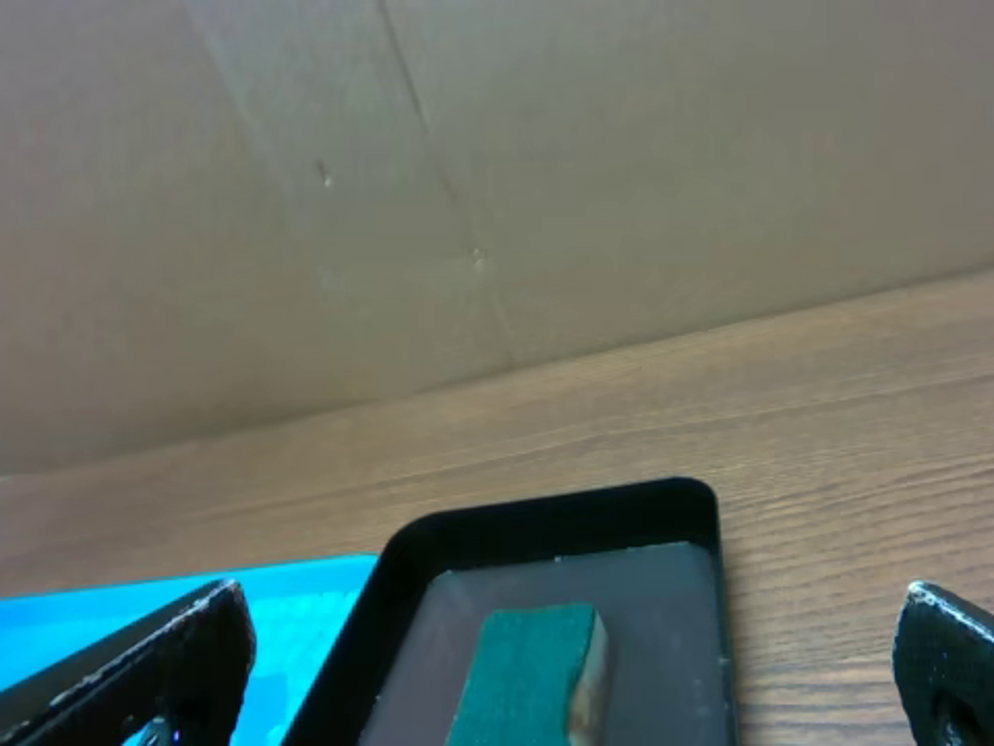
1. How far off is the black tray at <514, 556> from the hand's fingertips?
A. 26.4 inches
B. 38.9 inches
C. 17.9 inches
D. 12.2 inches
D
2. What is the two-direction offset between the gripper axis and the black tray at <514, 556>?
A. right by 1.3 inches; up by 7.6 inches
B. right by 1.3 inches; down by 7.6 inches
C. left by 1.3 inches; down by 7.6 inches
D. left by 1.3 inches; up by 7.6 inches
C
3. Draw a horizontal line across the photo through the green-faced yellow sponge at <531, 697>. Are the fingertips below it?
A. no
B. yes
A
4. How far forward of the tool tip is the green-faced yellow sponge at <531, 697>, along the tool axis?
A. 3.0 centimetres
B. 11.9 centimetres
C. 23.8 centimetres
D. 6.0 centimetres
B
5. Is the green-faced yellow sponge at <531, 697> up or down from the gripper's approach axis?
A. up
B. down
B
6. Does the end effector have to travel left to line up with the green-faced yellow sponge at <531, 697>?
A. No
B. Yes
B
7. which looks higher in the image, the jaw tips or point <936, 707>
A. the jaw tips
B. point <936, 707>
A
